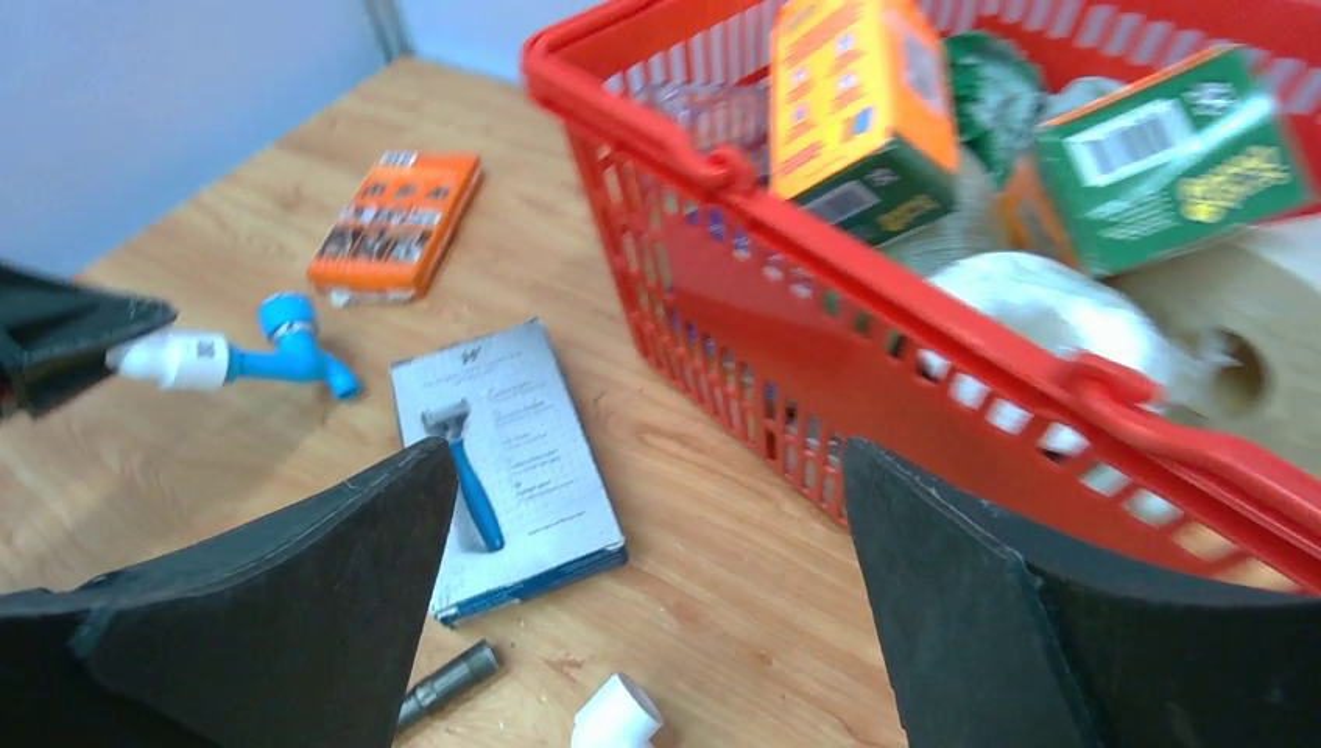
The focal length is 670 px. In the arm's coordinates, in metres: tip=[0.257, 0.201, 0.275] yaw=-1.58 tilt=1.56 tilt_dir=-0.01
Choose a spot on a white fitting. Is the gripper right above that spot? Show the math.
White fitting: pixel (617, 720)
Spot straight below the gripper: (672, 719)
Error right in the image ≈ -0.025 m
Error up in the image ≈ -0.009 m
Image right, in the arm's axes = (cos(yaw), sin(yaw)) = (cos(-1.58), sin(-1.58)) = (-0.009, -1.000)
Image up, in the arm's axes = (-sin(yaw), cos(yaw)) = (1.000, -0.009)
Move = error right × image right + error up × image up = -0.025 × (-0.009, -1.000) + (-0.009) × (1.000, -0.009) = (-0.009, 0.025) m
New position = tip + move = (0.257, 0.201) + (-0.009, 0.025) = (0.248, 0.226) m
Distance to move = √((-0.009)² + 0.025²) = 0.027 m
Lined up (within 0.02 m)? 0.027 ≥ 0.02, so no
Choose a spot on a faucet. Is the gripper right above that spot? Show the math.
Faucet: pixel (190, 359)
Spot straight below the gripper: (672, 719)
Error right in the image ≈ -0.284 m
Error up in the image ≈ 0.176 m
Image right, in the arm's axes = (cos(yaw), sin(yaw)) = (cos(-1.58), sin(-1.58)) = (-0.009, -1.000)
Image up, in the arm's axes = (-sin(yaw), cos(yaw)) = (1.000, -0.009)
Move = error right × image right + error up × image up = -0.284 × (-0.009, -1.000) + 0.176 × (1.000, -0.009) = (0.179, 0.282) m
New position = tip + move = (0.257, 0.201) + (0.179, 0.282) = (0.436, 0.483) m
Distance to move = √(0.179² + 0.282²) = 0.334 m
Lined up (within 0.02 m)? 0.334 ≥ 0.02, so no
